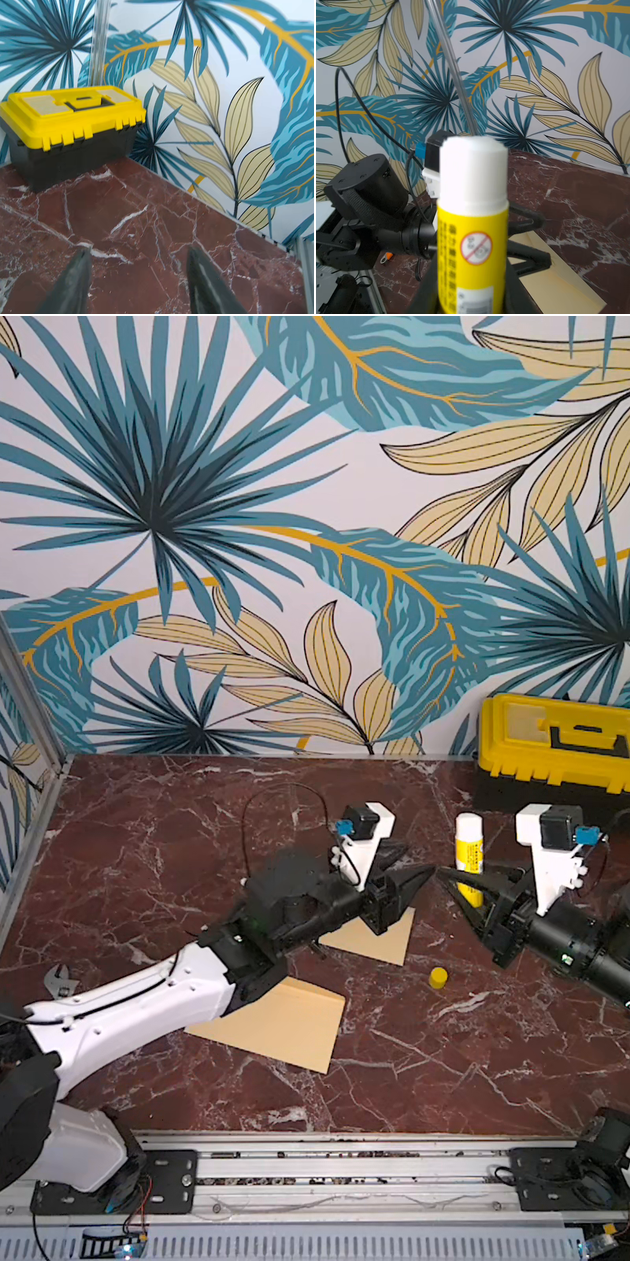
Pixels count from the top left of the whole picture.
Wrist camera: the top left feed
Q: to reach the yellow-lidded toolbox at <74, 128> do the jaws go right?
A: No
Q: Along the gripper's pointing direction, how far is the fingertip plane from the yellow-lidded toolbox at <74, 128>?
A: Approx. 368 millimetres
